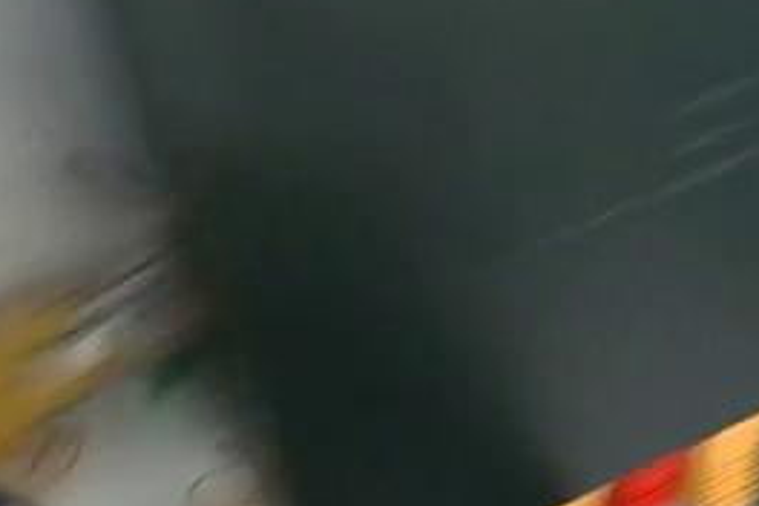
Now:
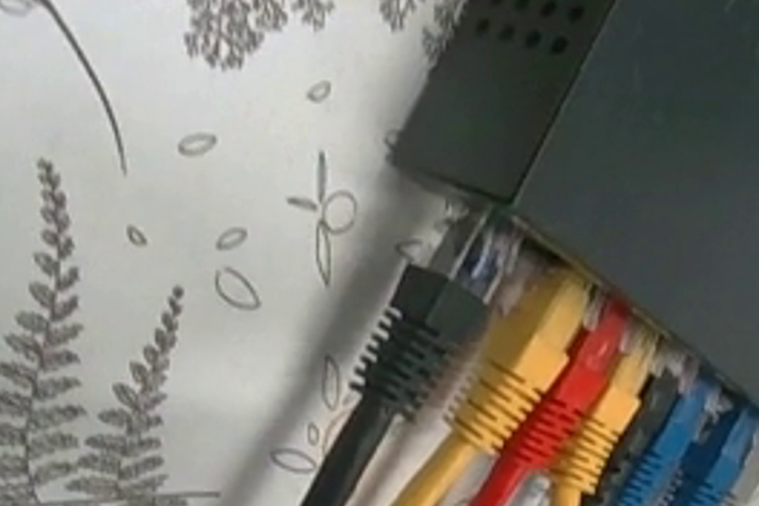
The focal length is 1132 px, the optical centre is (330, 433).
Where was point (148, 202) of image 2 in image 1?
out of view
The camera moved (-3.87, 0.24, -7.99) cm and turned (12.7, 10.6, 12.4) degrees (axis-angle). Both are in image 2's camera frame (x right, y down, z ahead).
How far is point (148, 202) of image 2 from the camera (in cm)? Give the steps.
Same point in image 1: out of view, so can't triangulate
Estimated depth ~ 14.9 cm
